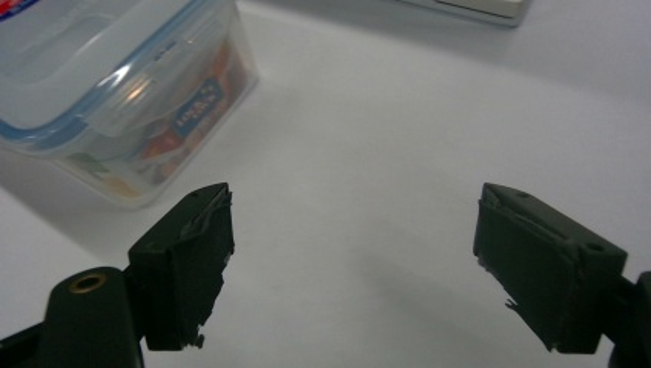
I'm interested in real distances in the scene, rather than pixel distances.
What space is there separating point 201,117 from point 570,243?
16.8 centimetres

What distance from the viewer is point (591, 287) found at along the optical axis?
0.063 meters

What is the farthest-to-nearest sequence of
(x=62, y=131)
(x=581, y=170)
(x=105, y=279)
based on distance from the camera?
1. (x=581, y=170)
2. (x=62, y=131)
3. (x=105, y=279)

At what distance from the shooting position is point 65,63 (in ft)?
0.434

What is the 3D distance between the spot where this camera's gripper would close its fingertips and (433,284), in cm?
6.0

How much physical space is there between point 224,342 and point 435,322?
0.087 m

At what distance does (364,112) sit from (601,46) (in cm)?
14.9

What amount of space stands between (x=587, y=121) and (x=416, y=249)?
0.118 m

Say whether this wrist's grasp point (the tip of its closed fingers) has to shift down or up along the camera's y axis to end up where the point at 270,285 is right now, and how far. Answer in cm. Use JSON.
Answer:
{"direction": "down", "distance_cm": 3.9}

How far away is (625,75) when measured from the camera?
0.186m

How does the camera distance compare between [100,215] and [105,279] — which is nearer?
[105,279]

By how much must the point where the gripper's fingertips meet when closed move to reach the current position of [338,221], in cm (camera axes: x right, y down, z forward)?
(-0.2, 1.2, 4.7)

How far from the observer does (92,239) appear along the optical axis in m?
0.166

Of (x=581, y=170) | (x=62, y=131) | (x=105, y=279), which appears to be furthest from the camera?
(x=581, y=170)

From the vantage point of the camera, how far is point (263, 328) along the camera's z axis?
0.140m

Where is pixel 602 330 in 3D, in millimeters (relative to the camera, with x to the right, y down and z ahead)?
(54, 29, 65)

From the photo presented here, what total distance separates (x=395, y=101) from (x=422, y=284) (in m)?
0.102

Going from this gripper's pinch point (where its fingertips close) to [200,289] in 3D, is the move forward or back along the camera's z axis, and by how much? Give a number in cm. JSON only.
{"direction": "back", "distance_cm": 3.9}

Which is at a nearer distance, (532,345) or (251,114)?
(532,345)

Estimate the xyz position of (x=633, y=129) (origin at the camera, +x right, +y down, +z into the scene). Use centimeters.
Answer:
(15.8, -2.8, 17.0)

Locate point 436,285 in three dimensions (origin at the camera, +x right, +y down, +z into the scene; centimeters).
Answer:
(4.7, 4.4, 14.1)

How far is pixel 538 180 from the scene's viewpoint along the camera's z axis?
0.160 metres

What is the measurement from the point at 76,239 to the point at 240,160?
9.1 centimetres

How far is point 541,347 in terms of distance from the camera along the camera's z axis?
0.127 meters

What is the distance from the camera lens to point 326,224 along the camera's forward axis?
0.159 m

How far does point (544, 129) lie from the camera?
0.571ft

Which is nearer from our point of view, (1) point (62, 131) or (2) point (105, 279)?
(2) point (105, 279)
